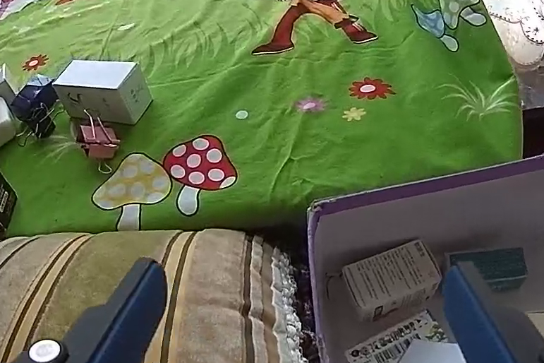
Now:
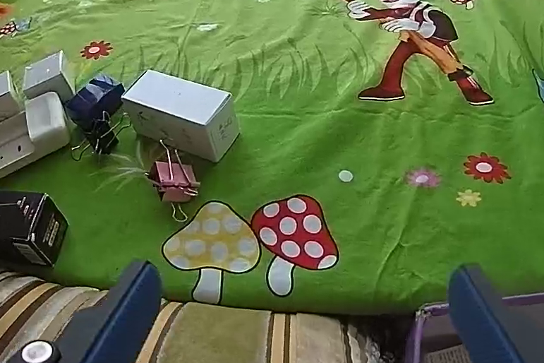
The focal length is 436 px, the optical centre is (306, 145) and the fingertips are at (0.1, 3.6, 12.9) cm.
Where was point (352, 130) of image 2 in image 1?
[247, 79]
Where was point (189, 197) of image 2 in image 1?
[111, 153]
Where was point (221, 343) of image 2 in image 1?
[128, 244]
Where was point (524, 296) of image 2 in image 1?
[413, 184]
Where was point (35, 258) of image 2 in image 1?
out of view
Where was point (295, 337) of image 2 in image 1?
[197, 240]
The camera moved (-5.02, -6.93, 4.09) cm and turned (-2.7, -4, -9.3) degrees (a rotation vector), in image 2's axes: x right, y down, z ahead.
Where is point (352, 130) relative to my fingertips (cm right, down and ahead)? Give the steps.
Same point in image 1: (247, 79)
Lens distortion: small
Without the rotation = (247, 79) rotated by (2.7, 4, 9.3) degrees = (290, 52)
Disparity in y = 52 - 130 = -78 px
Pixels from centre = 52 - 145 = -93 px
Depth = (focal length * move down - pixels from centre * move ahead) / disparity = (436 * (-6.93) - (-93) * 4.09) / (-78) = (-3021.48 - (-380.37)) / (-78) = -2641.11 / (-78) = 33.9 cm
Right of the camera = (x - centre x) * depth / focal length = (352 - 306) * 33.9 / 436 = 3.6 cm
Down from the camera = (y - centre y) * depth / focal length = (130 - 145) * 33.9 / 436 = -1.2 cm
From the fingertips = (right, down, depth) - fingertips = (3.6, -1.2, 33.9) - (0.1, 3.6, 12.9) = (3.5, -4.8, 21.0) cm
If I closed now, would that point be between the fingertips? no
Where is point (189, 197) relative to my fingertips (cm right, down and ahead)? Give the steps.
Same point in image 1: (111, 153)
Lens distortion: large, but it has little effect on this depth
Without the rotation = (111, 153) rotated by (2.7, 4, 9.3) degrees = (149, 104)
Disparity in y = 104 - 197 = -93 px
Pixels from centre = 104 - 145 = -41 px
Depth = (focal length * move down - pixels from centre * move ahead) / disparity = (436 * (-6.93) - (-41) * 4.09) / (-93) = (-3021.48 - (-167.69)) / (-93) = -2853.79 / (-93) = 30.7 cm
Right of the camera: about -8.5 cm
Down from the camera: about 3.8 cm
From the fingertips = (right, down, depth) - fingertips = (-8.5, 3.8, 30.7) - (0.1, 3.6, 12.9) = (-8.6, 0.2, 17.8) cm
If I closed now, would that point be between the fingertips? no
